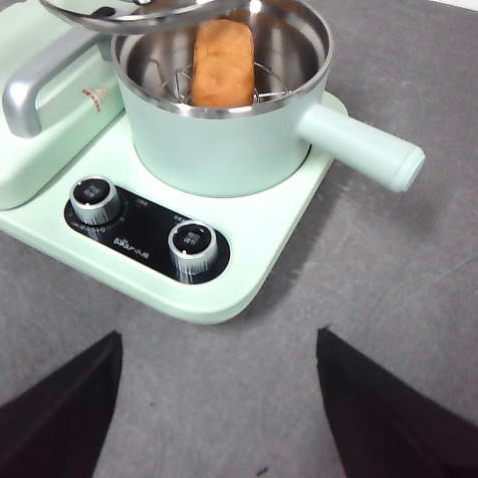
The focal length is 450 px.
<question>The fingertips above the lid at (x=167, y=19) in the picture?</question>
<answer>No.</answer>
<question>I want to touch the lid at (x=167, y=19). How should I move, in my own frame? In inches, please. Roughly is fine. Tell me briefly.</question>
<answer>Estimate: 1 in left, 4 in up and 9 in forward.</answer>
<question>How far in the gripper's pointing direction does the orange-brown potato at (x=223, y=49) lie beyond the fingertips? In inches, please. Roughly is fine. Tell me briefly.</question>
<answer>Roughly 10 in.</answer>
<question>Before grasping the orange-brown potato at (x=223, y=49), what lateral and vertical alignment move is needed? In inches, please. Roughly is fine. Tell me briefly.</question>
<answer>Move the gripper 0 in right and 3 in up.</answer>
